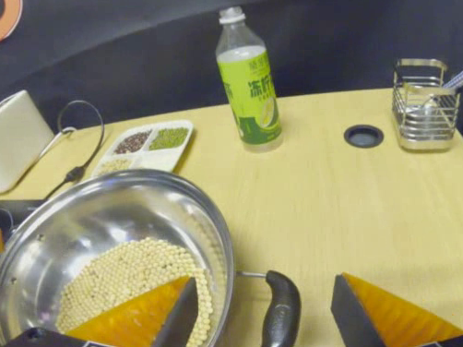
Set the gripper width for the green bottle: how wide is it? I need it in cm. Roughly 6.1 cm.
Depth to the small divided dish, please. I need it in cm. The small divided dish sits about 48.1 cm away.
